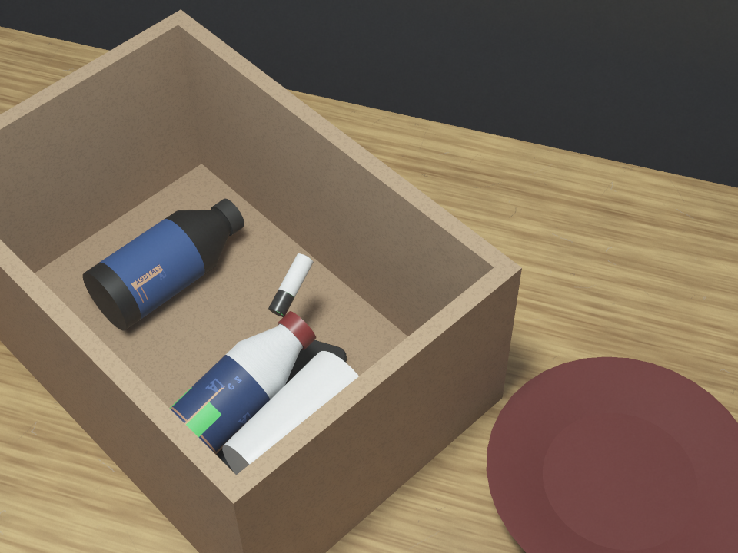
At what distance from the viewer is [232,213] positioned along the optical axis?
1.038m

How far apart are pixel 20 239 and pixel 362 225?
0.960ft

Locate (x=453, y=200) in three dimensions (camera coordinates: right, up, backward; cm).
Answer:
(7.7, 7.0, -110.4)

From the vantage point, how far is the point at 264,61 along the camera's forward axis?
1374 millimetres

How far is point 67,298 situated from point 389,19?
1.523ft

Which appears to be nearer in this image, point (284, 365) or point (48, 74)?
point (284, 365)

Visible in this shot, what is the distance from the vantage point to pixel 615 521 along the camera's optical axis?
35.57 inches

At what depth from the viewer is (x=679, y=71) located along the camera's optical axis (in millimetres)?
1205

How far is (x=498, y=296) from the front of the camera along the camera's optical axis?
84.0 centimetres

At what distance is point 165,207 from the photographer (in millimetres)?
1097

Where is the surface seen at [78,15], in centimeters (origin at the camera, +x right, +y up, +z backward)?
(-33.9, 30.4, -141.1)

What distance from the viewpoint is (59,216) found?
103.1 cm

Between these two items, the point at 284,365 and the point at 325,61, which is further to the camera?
the point at 325,61

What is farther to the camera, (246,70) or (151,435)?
(246,70)

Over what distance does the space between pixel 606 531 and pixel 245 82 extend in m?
0.444

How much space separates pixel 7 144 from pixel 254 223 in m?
0.236

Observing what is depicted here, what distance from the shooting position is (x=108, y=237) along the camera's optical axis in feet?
3.529

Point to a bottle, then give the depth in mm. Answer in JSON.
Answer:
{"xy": [161, 262], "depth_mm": 991}

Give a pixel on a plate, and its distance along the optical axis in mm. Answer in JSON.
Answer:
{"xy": [615, 461], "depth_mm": 934}
